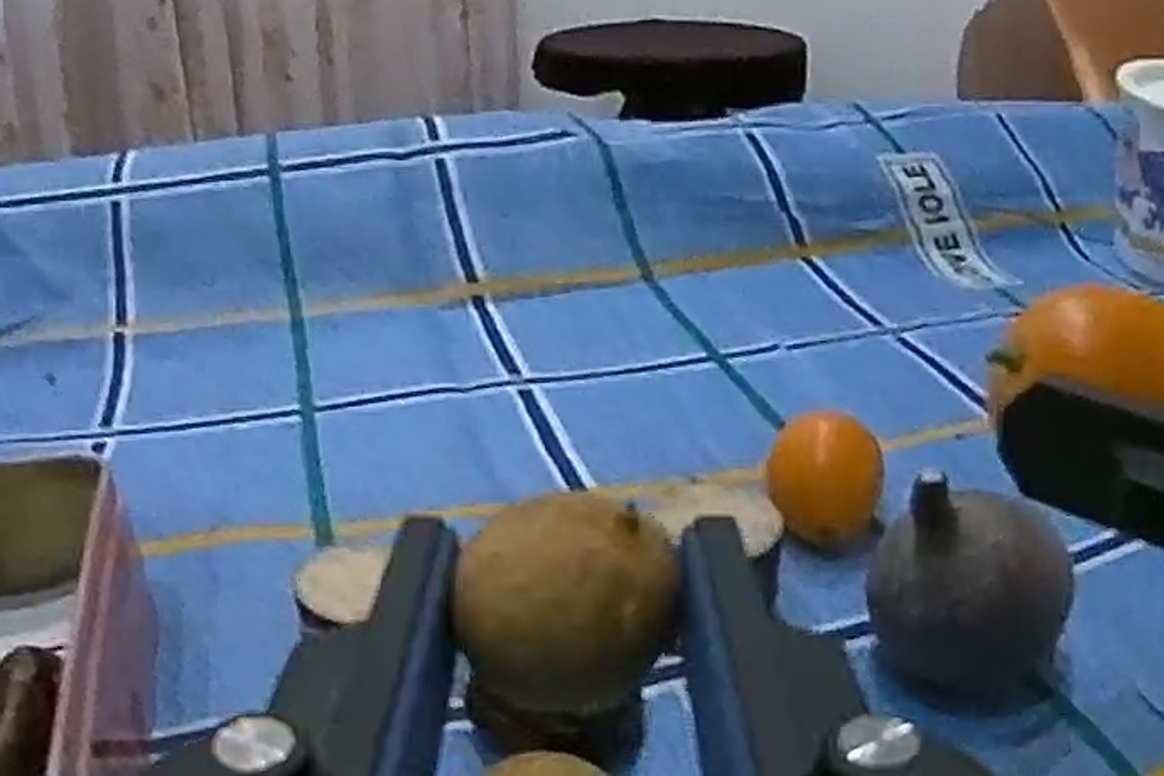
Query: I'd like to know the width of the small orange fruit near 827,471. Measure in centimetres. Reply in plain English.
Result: The small orange fruit near 827,471 has a width of 3.4 cm.
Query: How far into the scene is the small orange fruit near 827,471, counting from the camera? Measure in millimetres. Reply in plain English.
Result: The camera is separated from the small orange fruit near 827,471 by 281 mm.
